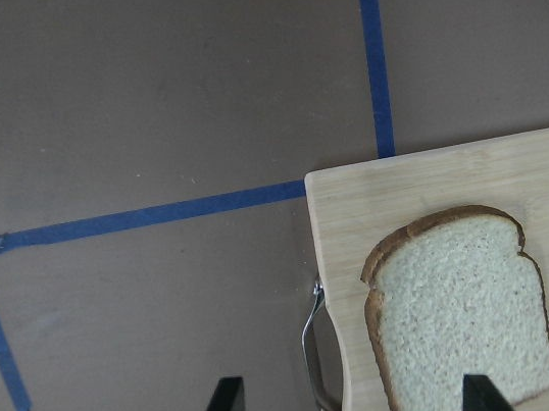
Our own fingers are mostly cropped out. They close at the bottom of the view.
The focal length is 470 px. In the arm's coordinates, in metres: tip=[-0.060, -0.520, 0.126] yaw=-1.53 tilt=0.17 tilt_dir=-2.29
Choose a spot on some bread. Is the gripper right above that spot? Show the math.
Bread: pixel (455, 307)
Going straight down, the gripper lands at: (309, 275)
Error right in the picture ≈ 0.082 m
Error up in the picture ≈ -0.018 m
Picture right, in the arm's axes = (cos(yaw), sin(yaw)) = (cos(-1.53), sin(-1.53)) = (0.041, -0.999)
Picture up, in the arm's axes = (-sin(yaw), cos(yaw)) = (0.999, 0.041)
Move = error right × picture right + error up × picture up = 0.082 × (0.041, -0.999) + (-0.018) × (0.999, 0.041) = (-0.015, -0.083) m
Target = tip + move = (-0.060, -0.520) + (-0.015, -0.083) = (-0.075, -0.603) m
Length of the move = √((-0.015)² + (-0.083)²) = 0.084 m
Lined up (within 0.02 m)? 0.084 ≥ 0.02, so no
